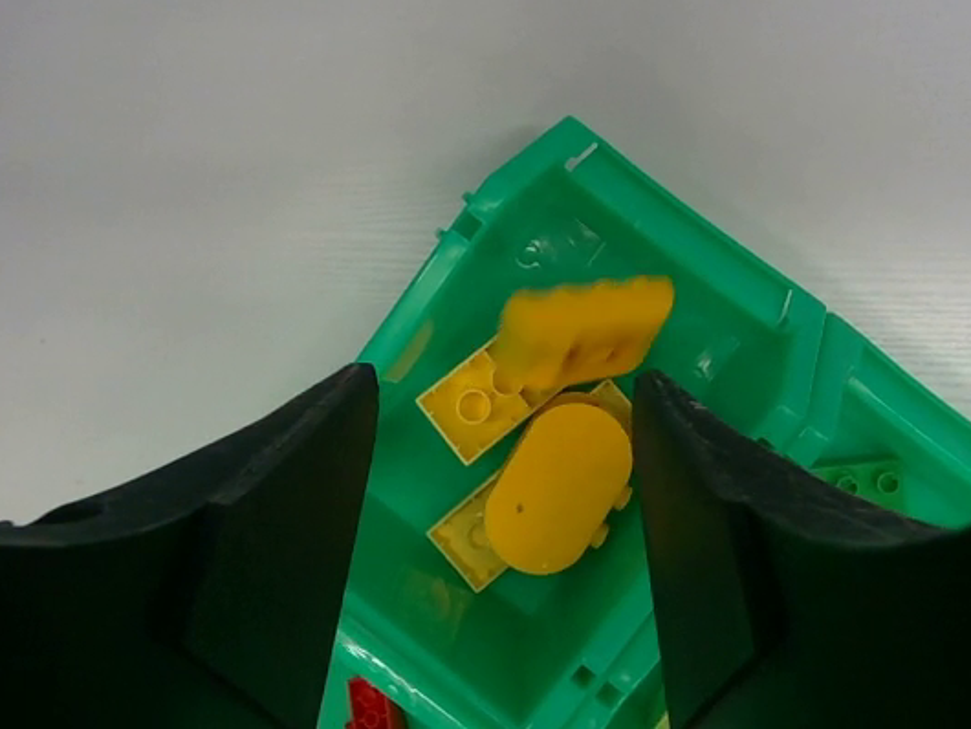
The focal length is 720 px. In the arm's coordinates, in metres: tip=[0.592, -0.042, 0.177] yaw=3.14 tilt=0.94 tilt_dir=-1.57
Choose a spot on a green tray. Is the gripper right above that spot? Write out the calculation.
Green tray: at (535, 651)
Where the gripper would land: (513, 366)
Gap right in the image ≈ 0.008 m
Gap up in the image ≈ -0.096 m
Image right, in the arm's axes = (cos(yaw), sin(yaw)) = (cos(3.14), sin(3.14)) = (-1.000, 0.002)
Image up, in the arm's axes = (-sin(yaw), cos(yaw)) = (-0.002, -1.000)
Move = gap right · image right + gap up · image up = 0.008 · (-1.000, 0.002) + (-0.096) · (-0.002, -1.000) = (-0.008, 0.096) m
Goal = tip + move = (0.592, -0.042) + (-0.008, 0.096) = (0.584, 0.054) m
Length of the move = √((-0.008)² + 0.096²) = 0.096 m
Lined up (within 0.02 m)? 0.096 ≥ 0.02, so no
